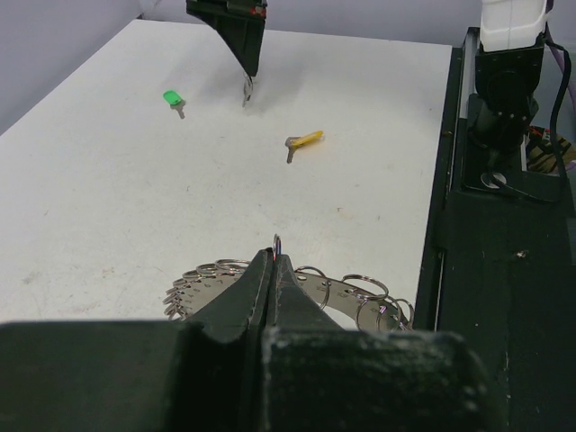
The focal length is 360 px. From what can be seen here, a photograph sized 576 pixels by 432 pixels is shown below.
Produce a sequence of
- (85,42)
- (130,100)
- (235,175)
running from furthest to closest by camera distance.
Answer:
(85,42) → (130,100) → (235,175)

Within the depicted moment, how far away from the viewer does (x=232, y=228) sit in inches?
17.47

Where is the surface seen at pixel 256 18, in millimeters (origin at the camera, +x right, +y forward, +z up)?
(-37, 450, 258)

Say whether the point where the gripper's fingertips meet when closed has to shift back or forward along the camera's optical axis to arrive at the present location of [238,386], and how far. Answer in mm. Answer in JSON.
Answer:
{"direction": "back", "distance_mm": 95}

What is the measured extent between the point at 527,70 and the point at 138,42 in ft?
2.350

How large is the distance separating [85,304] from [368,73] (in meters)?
0.551

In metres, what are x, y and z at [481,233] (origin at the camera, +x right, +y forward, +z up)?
(0.228, 0.408, -0.016)

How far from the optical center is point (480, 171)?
17.82 inches

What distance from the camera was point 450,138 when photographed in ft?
1.659

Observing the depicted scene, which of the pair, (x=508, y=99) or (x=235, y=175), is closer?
(x=508, y=99)

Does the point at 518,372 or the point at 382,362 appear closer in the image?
the point at 382,362

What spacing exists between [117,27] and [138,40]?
90 mm

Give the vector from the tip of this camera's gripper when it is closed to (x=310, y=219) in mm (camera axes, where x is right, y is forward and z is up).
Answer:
(36, 292, 18)

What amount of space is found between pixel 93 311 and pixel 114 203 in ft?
0.511

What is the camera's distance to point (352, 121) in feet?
1.769

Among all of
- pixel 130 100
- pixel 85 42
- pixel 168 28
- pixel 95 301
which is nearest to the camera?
pixel 95 301

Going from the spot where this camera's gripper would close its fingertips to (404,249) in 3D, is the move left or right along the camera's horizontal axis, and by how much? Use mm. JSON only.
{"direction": "right", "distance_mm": 141}

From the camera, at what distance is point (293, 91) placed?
59.8 cm

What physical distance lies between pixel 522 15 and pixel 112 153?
550 millimetres

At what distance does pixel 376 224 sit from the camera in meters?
0.428

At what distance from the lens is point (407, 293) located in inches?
14.77

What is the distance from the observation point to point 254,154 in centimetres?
51.7

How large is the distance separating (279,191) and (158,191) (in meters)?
0.169

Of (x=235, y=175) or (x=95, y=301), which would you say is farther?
(x=235, y=175)

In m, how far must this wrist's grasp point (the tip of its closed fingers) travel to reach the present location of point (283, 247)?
0.272

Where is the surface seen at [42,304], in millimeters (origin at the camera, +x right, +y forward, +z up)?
(-281, 403, -98)

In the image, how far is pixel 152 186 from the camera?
1.628ft
